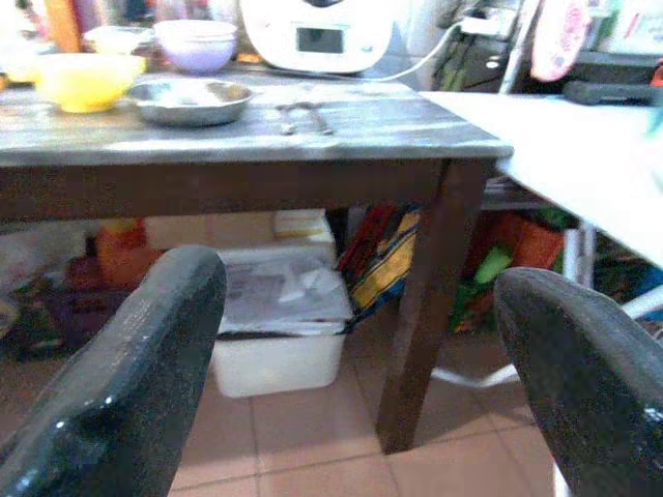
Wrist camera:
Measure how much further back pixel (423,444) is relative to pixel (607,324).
34.6 inches

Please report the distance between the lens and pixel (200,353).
3.3 inches

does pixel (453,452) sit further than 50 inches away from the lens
No

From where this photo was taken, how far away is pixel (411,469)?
35.3 inches

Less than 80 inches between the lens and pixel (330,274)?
Yes

